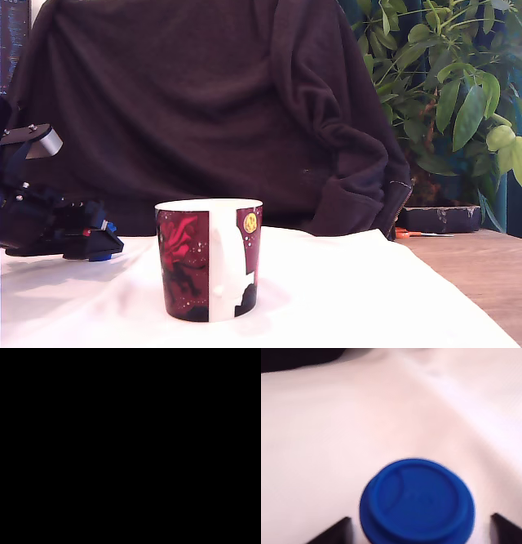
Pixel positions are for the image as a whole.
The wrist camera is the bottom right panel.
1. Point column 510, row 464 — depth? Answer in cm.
about 17.2 cm
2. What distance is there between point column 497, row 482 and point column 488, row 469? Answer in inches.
about 0.3 in
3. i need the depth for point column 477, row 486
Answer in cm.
about 16.5 cm
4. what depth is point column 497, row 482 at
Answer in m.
about 0.166 m
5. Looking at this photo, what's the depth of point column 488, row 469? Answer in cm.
about 17.1 cm
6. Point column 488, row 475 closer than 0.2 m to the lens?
yes
